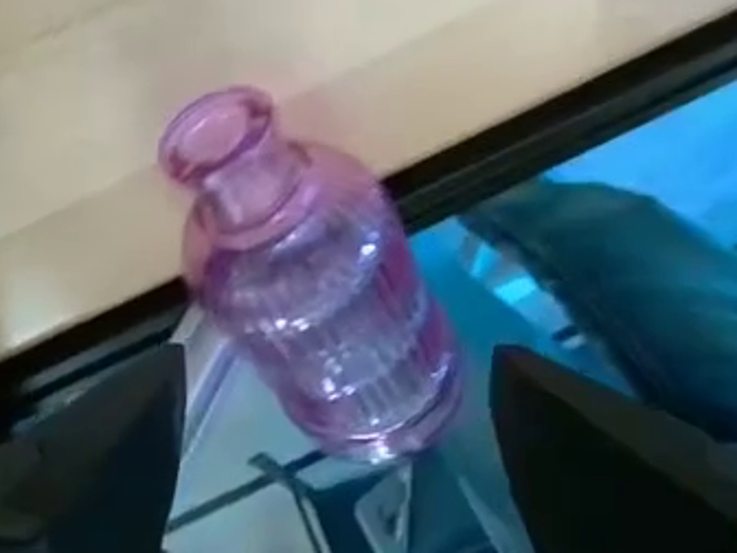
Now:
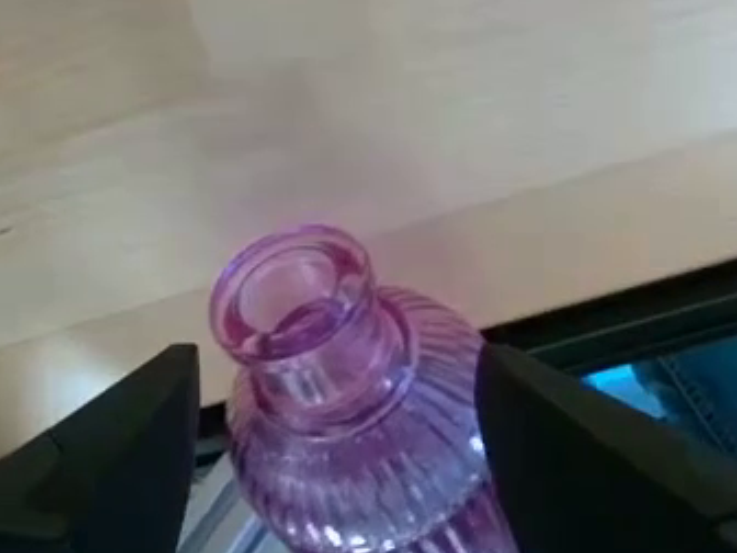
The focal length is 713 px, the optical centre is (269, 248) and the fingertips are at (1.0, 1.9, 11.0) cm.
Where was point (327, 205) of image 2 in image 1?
[237, 80]
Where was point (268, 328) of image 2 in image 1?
[202, 159]
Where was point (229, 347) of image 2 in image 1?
[175, 176]
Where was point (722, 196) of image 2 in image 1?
[523, 44]
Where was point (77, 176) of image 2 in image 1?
[38, 79]
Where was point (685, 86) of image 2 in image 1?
out of view
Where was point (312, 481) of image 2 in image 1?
[256, 285]
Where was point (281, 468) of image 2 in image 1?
[234, 282]
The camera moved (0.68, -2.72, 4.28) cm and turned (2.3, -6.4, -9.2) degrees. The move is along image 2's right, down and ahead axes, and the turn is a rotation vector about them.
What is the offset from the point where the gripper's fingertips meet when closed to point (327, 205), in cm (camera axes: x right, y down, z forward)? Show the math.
In image 1: (237, 80)
Lens distortion: small
Corrected for the turn = (237, 80) rotated by (-2.3, 6.4, 9.2) degrees = (341, 113)
Shift in y = 113 − 205 = -92 px
Pixels from centre = 113 − 248 = -135 px
Depth = (focal length × move down − pixels from centre × move ahead) ÷ shift = (713 × (-2.72) − (-135) × 4.28) ÷ (-92) = (-1939.36 − (-577.8)) ÷ (-92) = -1361.56 ÷ (-92) = 14.8 cm
Right of the camera = (x − centre x) × depth ÷ focal length = (327 − 269) × 14.8 ÷ 713 = 1.2 cm
Down from the camera = (y − centre y) × depth ÷ focal length = (205 − 248) × 14.8 ÷ 713 = -0.9 cm
Offset = (right, down, depth) − fingertips = (1.2, -0.9, 14.8) − (1.0, 1.9, 11.0) = (0.2, -2.8, 3.8) cm
Would the fingertips close on that exact spot? no
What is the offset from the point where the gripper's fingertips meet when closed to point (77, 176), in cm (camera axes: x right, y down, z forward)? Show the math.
In image 1: (38, 79)
Lens distortion: small
Corrected for the turn = (38, 79) rotated by (-2.3, 6.4, 9.2) degrees = (151, 86)
Shift in y = 86 − 176 = -90 px
Pixels from centre = 86 − 248 = -162 px
Depth = (focal length × move down − pixels from centre × move ahead) ÷ shift = (713 × (-2.72) − (-162) × 4.28) ÷ (-90) = (-1939.36 − (-693.36)) ÷ (-90) = -1246 ÷ (-90) = 13.8 cm
Right of the camera = (x − centre x) × depth ÷ focal length = (77 − 269) × 13.8 ÷ 713 = -3.7 cm
Down from the camera = (y − centre y) × depth ÷ focal length = (176 − 248) × 13.8 ÷ 713 = -1.4 cm
Offset = (right, down, depth) − fingertips = (-3.7, -1.4, 13.8) − (1.0, 1.9, 11.0) = (-4.7, -3.3, 2.8) cm
Would the fingertips close on that exact spot? no
